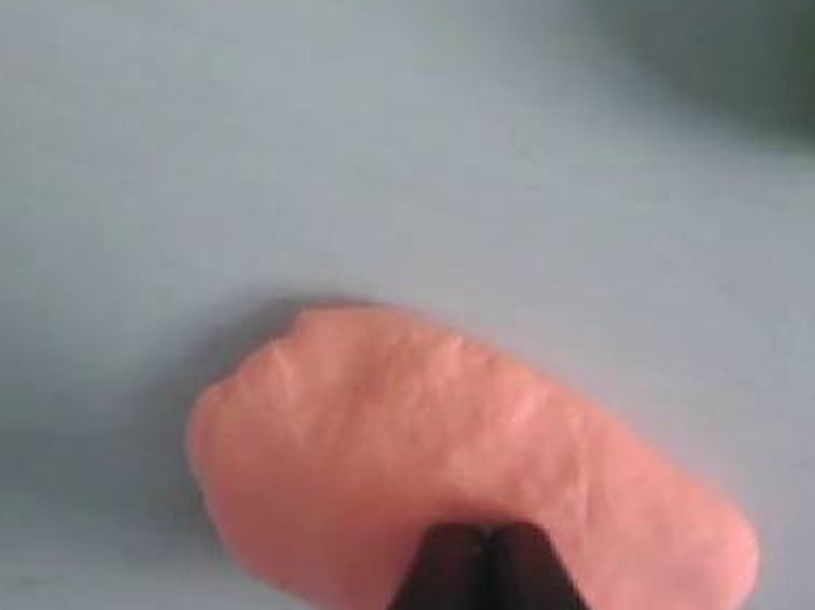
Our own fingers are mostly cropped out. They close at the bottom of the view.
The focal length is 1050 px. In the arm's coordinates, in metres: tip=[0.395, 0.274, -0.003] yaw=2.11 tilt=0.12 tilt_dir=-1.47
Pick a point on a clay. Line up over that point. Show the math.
Clay: at (375, 427)
Going straight down, the gripper lands at: (500, 547)
Error right in the picture ≈ -0.014 m
Error up in the picture ≈ 0.019 m
Picture right, in the arm's axes = (cos(yaw), sin(yaw)) = (cos(2.11), sin(2.11)) = (-0.513, 0.858)
Picture up, in the arm's axes = (-sin(yaw), cos(yaw)) = (-0.858, -0.513)
Move = error right × picture right + error up × picture up = -0.014 × (-0.513, 0.858) + 0.019 × (-0.858, -0.513) = (-0.009, -0.022) m
Target = tip + move = (0.395, 0.274) + (-0.009, -0.022) = (0.386, 0.252) m
Length of the move = √((-0.009)² + (-0.022)²) = 0.024 m
Lined up to begin with (within 0.02 m)? 0.024 ≥ 0.02, so no
